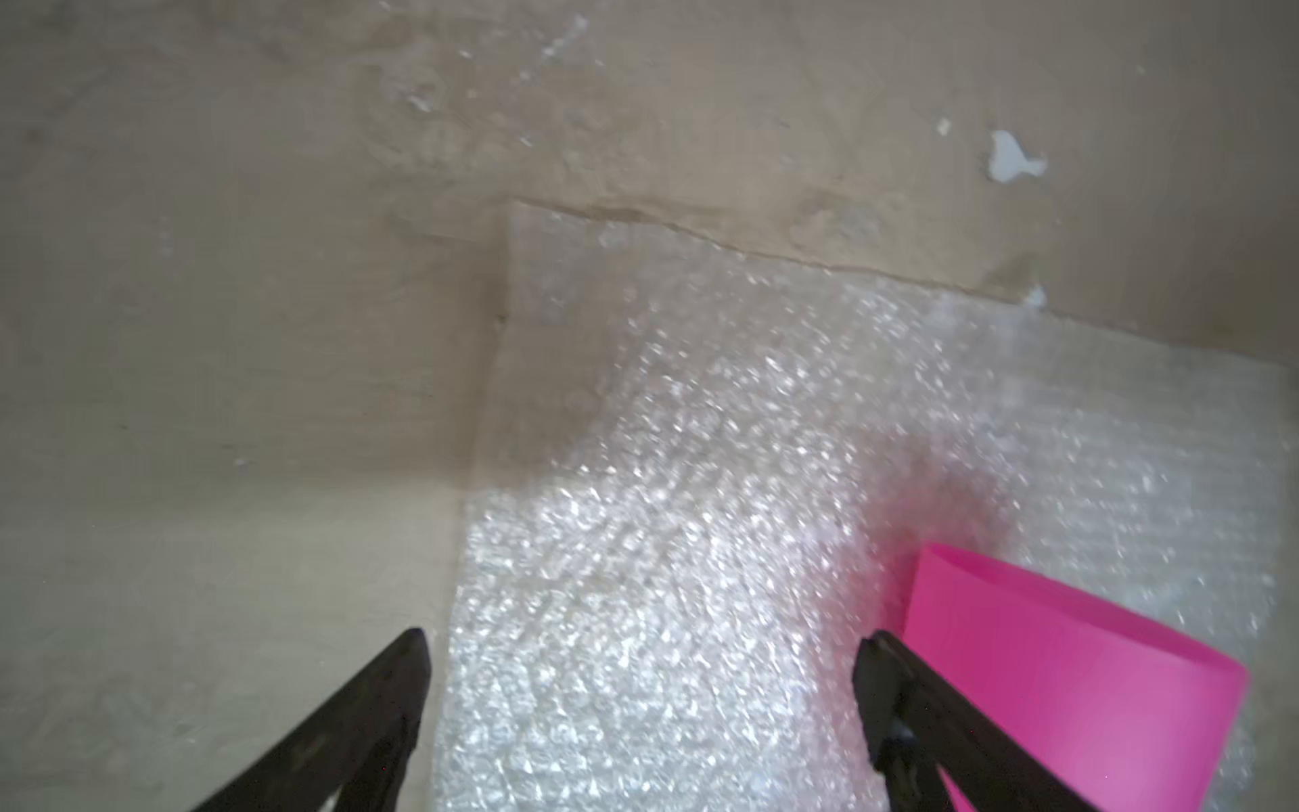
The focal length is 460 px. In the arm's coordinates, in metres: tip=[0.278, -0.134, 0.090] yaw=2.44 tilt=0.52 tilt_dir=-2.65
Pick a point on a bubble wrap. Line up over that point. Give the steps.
Bubble wrap: pixel (746, 421)
Spot straight below the gripper: (605, 545)
Error right in the image ≈ 0.057 m
Error up in the image ≈ 0.043 m
Image right, in the arm's axes = (cos(yaw), sin(yaw)) = (cos(2.44), sin(2.44)) = (-0.764, 0.645)
Image up, in the arm's axes = (-sin(yaw), cos(yaw)) = (-0.645, -0.764)
Move = error right × image right + error up × image up = 0.057 × (-0.764, 0.645) + 0.043 × (-0.645, -0.764) = (-0.071, 0.004) m
Target = tip + move = (0.278, -0.134) + (-0.071, 0.004) = (0.207, -0.130) m
Length of the move = √((-0.071)² + 0.004²) = 0.071 m
Lined up already (within 0.02 m)? 0.071 ≥ 0.02, so no
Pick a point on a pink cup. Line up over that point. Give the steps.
Pink cup: pixel (1116, 697)
Spot straight below the gripper: (605, 545)
Error right in the image ≈ 0.131 m
Error up in the image ≈ -0.027 m
Image right, in the arm's axes = (cos(yaw), sin(yaw)) = (cos(2.44), sin(2.44)) = (-0.764, 0.645)
Image up, in the arm's axes = (-sin(yaw), cos(yaw)) = (-0.645, -0.764)
Move = error right × image right + error up × image up = 0.131 × (-0.764, 0.645) + (-0.027) × (-0.645, -0.764) = (-0.083, 0.105) m
Target = tip + move = (0.278, -0.134) + (-0.083, 0.105) = (0.195, -0.029) m
Length of the move = √((-0.083)² + 0.105²) = 0.134 m
Lined up already (within 0.02 m)? 0.134 ≥ 0.02, so no
